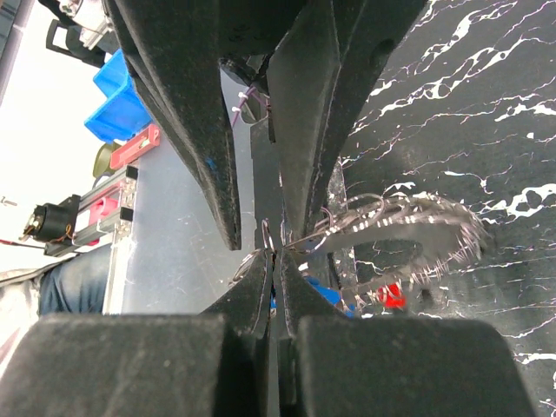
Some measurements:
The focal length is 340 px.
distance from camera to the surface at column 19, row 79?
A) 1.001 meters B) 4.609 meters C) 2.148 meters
C)
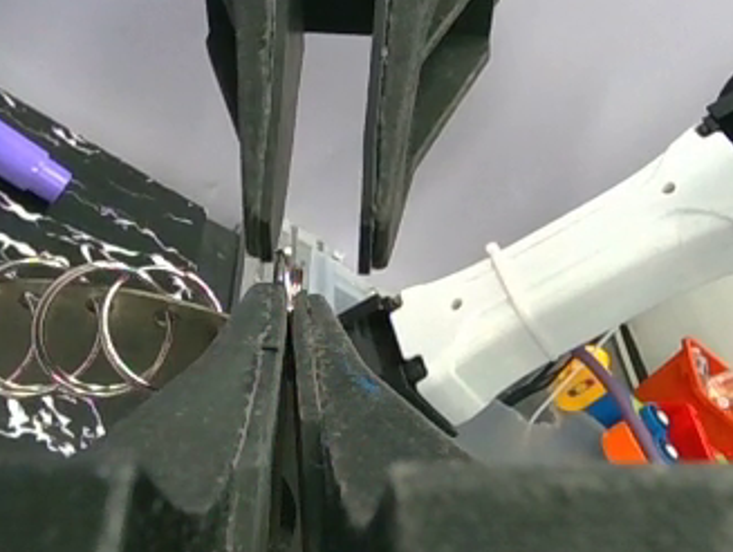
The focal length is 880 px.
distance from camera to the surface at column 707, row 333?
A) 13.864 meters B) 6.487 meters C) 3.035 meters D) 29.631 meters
C)
